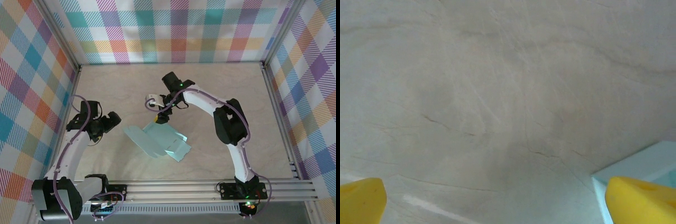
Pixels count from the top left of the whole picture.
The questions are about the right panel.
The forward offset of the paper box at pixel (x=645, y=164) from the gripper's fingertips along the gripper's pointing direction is 10.8 cm.
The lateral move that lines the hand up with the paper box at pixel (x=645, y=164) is 15.7 cm to the right.
